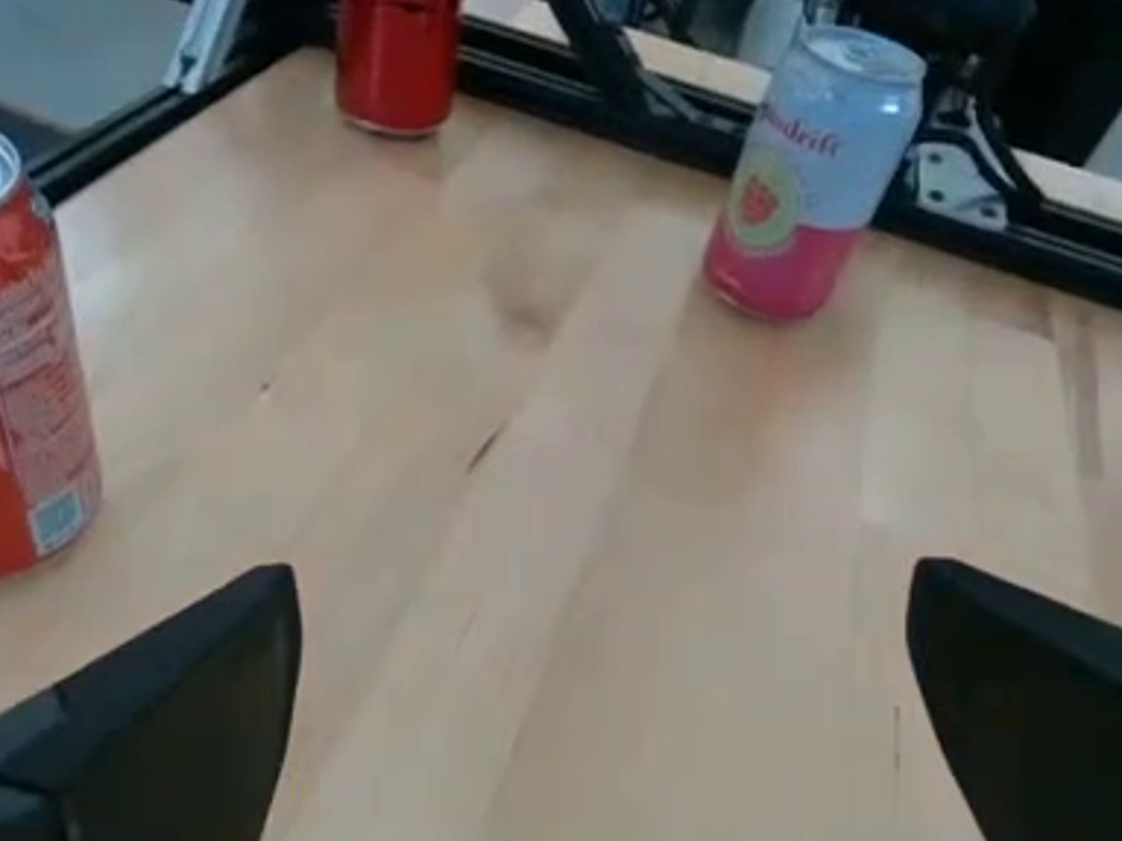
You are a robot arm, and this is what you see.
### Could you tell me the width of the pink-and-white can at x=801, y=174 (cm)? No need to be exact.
My estimate is 7 cm.

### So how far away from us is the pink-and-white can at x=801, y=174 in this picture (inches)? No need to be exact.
Maybe 16 in.

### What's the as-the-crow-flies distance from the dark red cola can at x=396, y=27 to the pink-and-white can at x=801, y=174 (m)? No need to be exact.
Around 0.22 m.

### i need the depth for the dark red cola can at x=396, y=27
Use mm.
That's 477 mm.

